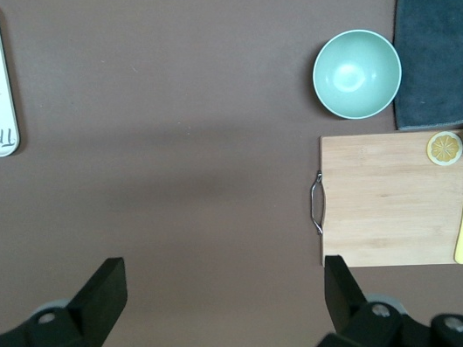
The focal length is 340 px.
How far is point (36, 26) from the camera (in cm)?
56.1
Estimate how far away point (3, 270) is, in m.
0.627
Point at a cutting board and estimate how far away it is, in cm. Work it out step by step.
Location: (392, 203)
Opposite edges: (418, 132), (420, 264)
Apparent size = sqrt((420 - 418)^2 + (264 - 132)^2) = 132 px
Actual size: about 23.6 cm
Distance from the camera = focal length * actual size / apparent size = 340 * 23.6 / 132 = 60.8 cm
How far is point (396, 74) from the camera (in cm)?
51.2
